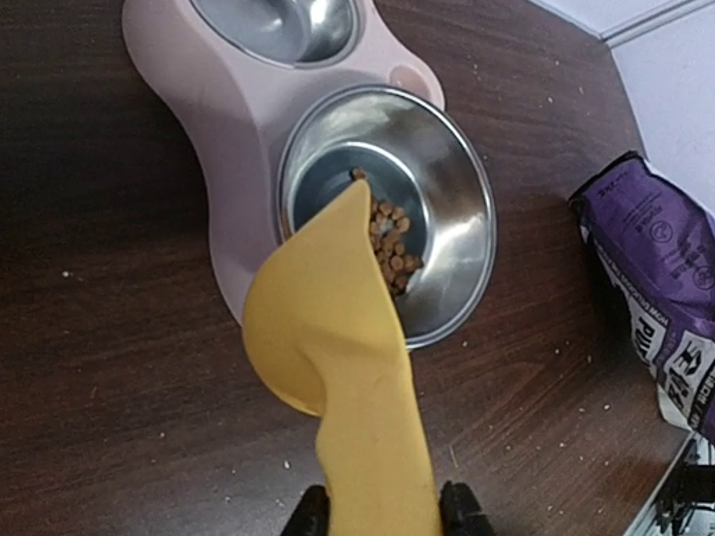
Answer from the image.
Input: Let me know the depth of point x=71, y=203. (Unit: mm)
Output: 202
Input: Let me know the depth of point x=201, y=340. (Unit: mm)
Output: 230
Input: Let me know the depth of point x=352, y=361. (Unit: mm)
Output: 110
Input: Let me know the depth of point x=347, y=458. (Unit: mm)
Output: 88
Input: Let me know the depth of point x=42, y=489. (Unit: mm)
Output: 169
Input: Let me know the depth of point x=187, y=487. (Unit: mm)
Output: 209
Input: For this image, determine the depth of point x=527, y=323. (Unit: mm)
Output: 388
